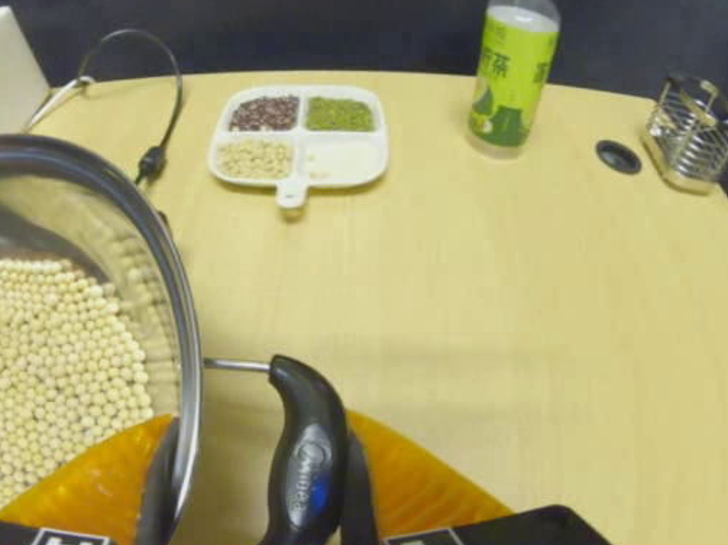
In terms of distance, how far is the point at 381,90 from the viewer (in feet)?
1.661

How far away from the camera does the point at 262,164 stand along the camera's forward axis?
1.295ft

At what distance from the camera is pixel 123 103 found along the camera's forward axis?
1.556ft

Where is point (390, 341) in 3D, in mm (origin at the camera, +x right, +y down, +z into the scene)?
(19, 53, 311)

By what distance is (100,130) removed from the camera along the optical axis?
1.433 feet

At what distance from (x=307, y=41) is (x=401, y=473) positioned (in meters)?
0.630

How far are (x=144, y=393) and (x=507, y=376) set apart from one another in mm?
225

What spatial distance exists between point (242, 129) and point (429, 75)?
264mm

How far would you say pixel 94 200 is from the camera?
6.49 inches

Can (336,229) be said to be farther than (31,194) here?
Yes

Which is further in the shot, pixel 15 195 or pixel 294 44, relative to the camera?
pixel 294 44

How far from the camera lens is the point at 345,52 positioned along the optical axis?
23.23 inches

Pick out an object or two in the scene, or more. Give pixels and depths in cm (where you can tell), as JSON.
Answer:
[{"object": "green bottle", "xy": [508, 59], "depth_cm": 34.2}, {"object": "wire holder", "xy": [689, 132]}]

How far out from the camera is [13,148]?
16.0 cm

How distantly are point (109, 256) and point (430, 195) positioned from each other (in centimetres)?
28.3

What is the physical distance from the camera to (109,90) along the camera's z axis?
498mm

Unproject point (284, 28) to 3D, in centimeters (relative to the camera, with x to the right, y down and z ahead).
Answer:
(-9.1, -38.0, 54.9)

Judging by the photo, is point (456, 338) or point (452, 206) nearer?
point (456, 338)
